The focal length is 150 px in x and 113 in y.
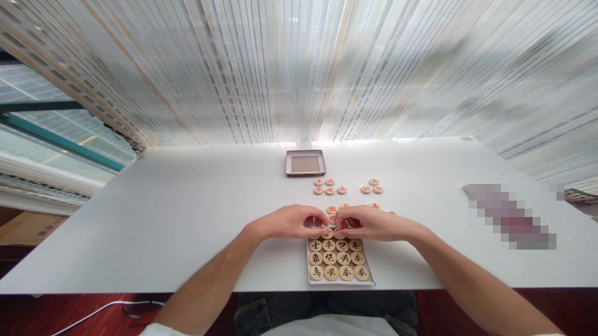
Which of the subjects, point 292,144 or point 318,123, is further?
point 292,144

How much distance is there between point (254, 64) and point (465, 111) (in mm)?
633

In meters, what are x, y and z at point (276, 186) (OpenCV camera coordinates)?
(-0.064, 0.074, 0.401)

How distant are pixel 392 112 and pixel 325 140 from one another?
0.23m

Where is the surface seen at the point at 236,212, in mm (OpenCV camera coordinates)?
(-161, 155, 371)

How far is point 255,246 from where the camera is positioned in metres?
0.25

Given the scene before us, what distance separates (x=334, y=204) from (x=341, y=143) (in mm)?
308

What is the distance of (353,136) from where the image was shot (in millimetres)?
539

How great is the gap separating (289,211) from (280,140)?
1.212 ft

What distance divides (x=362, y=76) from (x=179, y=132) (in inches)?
23.22

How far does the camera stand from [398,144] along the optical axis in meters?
0.53

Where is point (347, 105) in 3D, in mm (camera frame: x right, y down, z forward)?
(130, -223, 401)

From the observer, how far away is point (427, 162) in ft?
1.50

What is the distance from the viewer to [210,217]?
370 mm

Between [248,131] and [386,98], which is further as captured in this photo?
[248,131]

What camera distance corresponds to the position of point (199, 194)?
38.9cm

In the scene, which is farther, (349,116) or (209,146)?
(209,146)

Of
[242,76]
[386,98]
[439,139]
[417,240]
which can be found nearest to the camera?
[417,240]

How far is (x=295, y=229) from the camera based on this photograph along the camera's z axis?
26.4 cm

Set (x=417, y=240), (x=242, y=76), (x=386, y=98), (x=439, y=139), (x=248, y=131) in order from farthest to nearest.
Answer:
(x=439, y=139) → (x=248, y=131) → (x=386, y=98) → (x=242, y=76) → (x=417, y=240)

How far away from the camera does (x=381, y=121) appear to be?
0.48 m

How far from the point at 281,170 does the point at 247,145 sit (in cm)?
22.9

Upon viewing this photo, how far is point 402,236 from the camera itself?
0.23 meters
